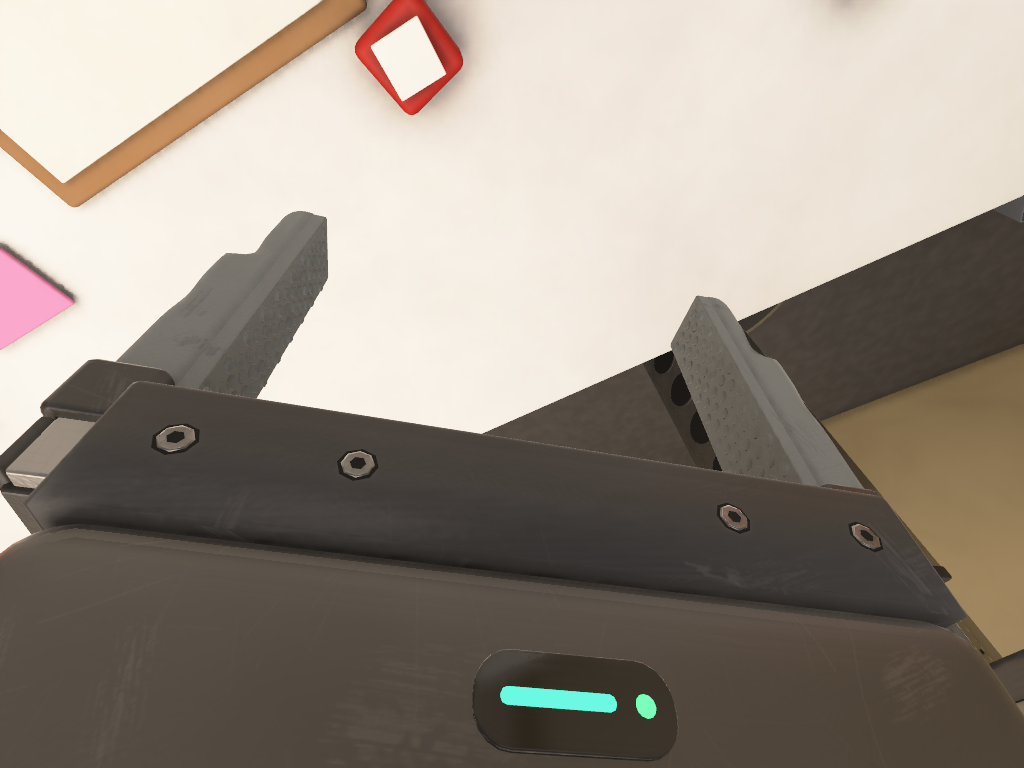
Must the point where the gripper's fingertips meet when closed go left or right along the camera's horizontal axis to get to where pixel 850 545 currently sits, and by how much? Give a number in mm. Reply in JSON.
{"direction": "right", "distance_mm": 46}

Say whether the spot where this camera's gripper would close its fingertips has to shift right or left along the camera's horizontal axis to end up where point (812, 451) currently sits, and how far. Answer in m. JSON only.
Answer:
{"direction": "right", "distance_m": 0.062}

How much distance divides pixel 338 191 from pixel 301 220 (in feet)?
0.916

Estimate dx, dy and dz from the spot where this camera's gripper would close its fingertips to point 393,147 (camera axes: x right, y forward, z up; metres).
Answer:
(-0.088, 0.210, 0.145)

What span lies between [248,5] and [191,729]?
1.241ft

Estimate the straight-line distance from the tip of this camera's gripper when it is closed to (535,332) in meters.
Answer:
0.340

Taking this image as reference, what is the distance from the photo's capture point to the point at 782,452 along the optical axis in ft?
0.337

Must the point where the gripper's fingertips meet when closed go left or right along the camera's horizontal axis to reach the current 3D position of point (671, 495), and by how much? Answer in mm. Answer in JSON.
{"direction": "right", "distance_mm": 21}

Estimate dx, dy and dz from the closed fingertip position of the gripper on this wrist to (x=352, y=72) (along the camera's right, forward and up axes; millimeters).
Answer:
(-108, 177, 179)

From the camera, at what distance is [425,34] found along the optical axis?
0.921 ft

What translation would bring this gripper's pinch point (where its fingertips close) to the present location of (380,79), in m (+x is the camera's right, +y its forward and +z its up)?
(-0.082, 0.152, 0.159)

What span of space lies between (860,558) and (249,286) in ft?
0.385

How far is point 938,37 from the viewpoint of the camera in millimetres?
358

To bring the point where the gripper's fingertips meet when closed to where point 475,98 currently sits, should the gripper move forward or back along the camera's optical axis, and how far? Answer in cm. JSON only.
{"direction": "forward", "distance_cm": 19.6}

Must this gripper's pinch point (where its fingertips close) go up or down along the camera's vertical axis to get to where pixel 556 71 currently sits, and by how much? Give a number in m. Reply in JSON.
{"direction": "up", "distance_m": 0.189}

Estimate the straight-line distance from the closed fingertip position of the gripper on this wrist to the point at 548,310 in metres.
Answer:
0.328

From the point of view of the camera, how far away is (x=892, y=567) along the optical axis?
0.066 m

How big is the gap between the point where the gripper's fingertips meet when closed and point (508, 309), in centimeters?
32.0

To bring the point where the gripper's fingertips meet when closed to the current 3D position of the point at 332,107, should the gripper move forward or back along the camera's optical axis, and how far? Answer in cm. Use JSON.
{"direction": "forward", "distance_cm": 18.8}

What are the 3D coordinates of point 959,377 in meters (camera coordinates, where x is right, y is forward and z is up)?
(1.597, 1.738, 0.023)
